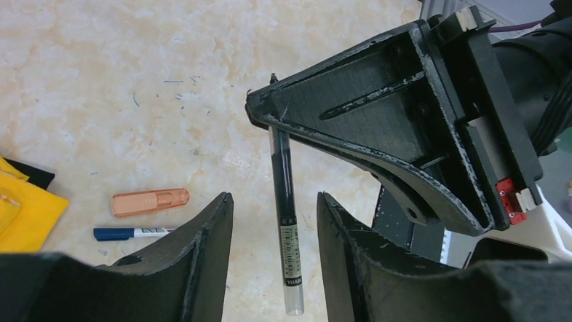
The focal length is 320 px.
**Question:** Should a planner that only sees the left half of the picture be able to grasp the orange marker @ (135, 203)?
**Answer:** yes

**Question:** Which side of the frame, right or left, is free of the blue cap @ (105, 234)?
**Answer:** right

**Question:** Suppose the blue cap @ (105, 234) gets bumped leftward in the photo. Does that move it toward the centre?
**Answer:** no

